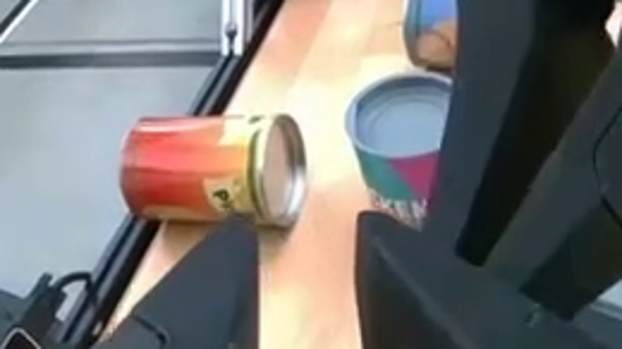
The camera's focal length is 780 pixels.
Say whether point <491, 39> sits closer to the lens than point <41, 1> does. Write 1 for yes and 0 for no.
1
Say whether point <75, 82> sits closer to the lens than point <618, 264> does. Write 1 for yes and 0 for no.
0
Say whether point <290, 321> sits closer to the lens than point <553, 72> does. Write 1 for yes and 0 for no.
0
How far does the camera sit from point <135, 178>?
Maybe 47.6 cm.
